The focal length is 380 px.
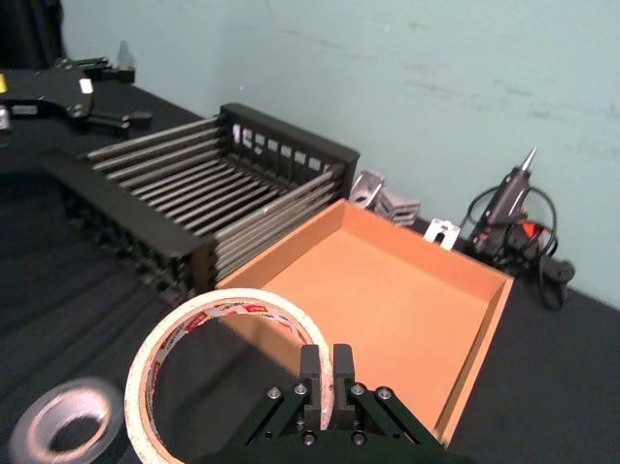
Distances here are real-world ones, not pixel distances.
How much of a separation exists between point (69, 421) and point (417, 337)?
276 millimetres

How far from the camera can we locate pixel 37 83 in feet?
1.229

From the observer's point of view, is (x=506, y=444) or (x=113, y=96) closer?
(x=506, y=444)

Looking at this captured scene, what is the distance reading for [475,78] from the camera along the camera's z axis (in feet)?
1.381

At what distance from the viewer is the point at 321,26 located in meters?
0.511

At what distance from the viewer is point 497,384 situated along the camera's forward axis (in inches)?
12.40

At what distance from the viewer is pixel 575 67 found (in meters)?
0.366

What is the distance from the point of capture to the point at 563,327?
379 mm

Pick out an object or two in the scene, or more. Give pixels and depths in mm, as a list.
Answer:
- white tape (212,373): 294 mm
- silver tape (62,430): 245 mm

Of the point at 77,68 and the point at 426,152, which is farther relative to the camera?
the point at 426,152

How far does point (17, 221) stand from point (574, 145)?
59.7 centimetres

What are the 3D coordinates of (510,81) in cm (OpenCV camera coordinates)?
(21.2, -16.0, 40.2)

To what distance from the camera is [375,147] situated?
1.742 ft

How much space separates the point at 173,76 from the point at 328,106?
0.367 metres

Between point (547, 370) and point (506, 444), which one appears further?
point (547, 370)

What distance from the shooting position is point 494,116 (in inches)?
16.71

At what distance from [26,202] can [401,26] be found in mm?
485

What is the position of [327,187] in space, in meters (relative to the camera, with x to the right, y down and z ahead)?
(0.019, -0.049, 0.429)
